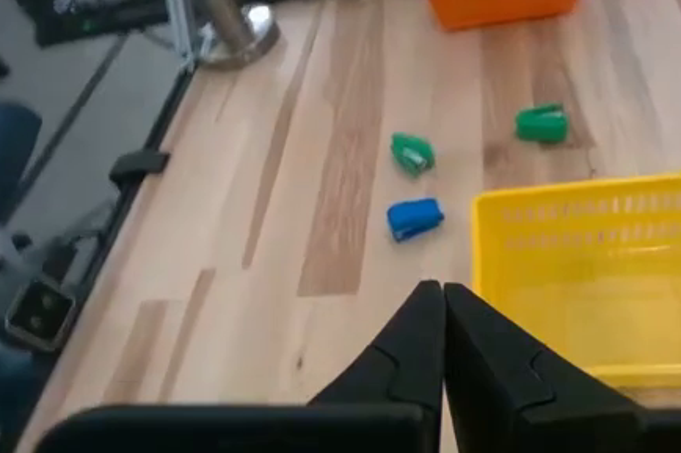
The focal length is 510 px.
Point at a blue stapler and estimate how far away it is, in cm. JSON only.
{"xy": [416, 215], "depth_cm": 35.5}
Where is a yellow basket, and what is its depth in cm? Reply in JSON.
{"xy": [639, 267], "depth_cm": 31.2}
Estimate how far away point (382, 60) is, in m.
0.505
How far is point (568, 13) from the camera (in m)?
0.477
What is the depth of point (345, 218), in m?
0.395
